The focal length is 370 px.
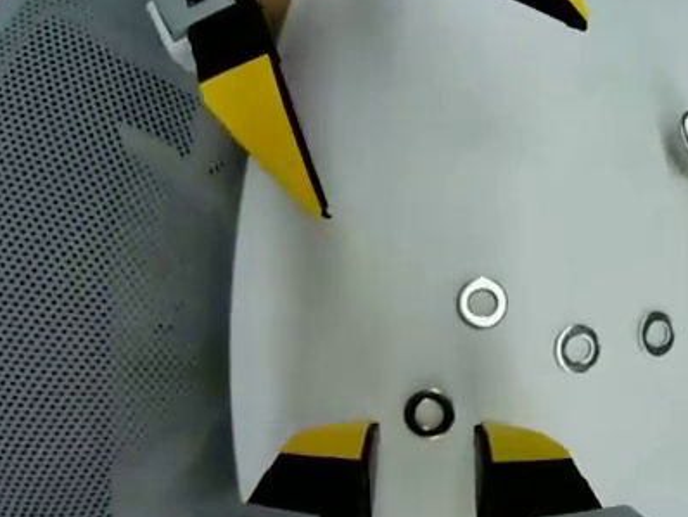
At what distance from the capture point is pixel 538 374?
118 mm

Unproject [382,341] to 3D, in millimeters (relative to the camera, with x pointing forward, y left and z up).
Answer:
(137, -14, -32)

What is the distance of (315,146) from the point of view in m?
0.166

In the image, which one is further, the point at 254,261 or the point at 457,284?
the point at 254,261

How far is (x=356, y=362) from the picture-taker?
0.138 metres

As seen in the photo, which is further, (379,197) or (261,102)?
(379,197)

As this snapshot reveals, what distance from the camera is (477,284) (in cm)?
13.1

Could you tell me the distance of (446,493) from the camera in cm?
11.6

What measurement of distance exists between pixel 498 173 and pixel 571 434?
111 millimetres

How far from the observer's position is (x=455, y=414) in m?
0.123

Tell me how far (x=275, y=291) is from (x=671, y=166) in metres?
0.192

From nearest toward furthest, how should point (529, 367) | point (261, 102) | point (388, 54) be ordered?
point (261, 102)
point (529, 367)
point (388, 54)

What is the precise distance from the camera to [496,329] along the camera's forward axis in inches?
4.96

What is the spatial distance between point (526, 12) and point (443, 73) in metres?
0.073

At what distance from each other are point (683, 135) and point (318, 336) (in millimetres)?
187

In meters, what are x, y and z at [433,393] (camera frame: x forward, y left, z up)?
(0.126, -0.032, -0.050)

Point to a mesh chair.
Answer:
(37, 277)

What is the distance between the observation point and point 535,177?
13.5 centimetres
